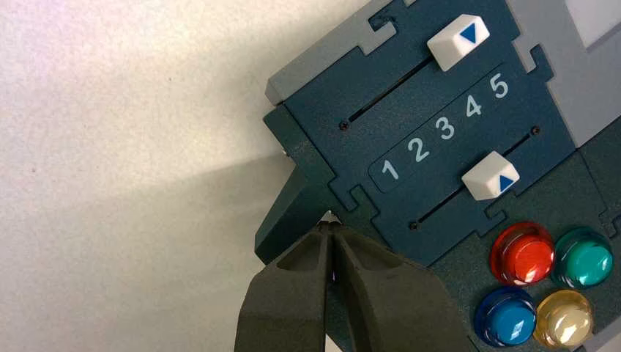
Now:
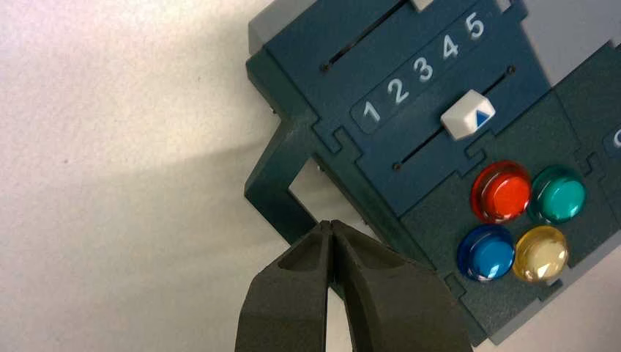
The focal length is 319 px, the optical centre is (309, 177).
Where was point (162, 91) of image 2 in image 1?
[130, 93]
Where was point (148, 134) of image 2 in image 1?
[117, 139]
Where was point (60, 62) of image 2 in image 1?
[21, 68]
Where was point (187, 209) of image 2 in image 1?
[163, 217]
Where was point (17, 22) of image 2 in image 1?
out of view
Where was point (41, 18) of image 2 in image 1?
out of view
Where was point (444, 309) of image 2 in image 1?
on the gripper
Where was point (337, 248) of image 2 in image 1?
on the gripper
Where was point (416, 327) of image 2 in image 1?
on the gripper
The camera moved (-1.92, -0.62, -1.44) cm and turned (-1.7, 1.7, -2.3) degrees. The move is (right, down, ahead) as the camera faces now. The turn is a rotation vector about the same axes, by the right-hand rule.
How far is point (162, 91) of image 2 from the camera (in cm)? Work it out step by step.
In image 1: (130, 93)
Lens distortion: small
Corrected for the turn = (130, 93) rotated by (1.7, -1.7, 2.3) degrees = (120, 74)
Shift in x = 120 - 162 = -42 px
Pixels from centre = 120 - 309 = -189 px
Depth = (focal length * move right - pixels from centre * move ahead) / shift = (319 * (-1.92) - (-189) * (-1.44)) / (-42) = (-612.48 - 272.16) / (-42) = -884.64 / (-42) = 21.1 cm
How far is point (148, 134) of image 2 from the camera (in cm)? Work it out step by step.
In image 1: (117, 139)
Lens distortion: small
Corrected for the turn = (117, 139) rotated by (1.7, -1.7, 2.3) degrees = (105, 121)
Shift in x = 105 - 148 = -43 px
Pixels from centre = 105 - 309 = -204 px
Depth = (focal length * move right - pixels from centre * move ahead) / shift = (319 * (-1.92) - (-204) * (-1.44)) / (-43) = (-612.48 - 293.76) / (-43) = -906.24 / (-43) = 21.1 cm
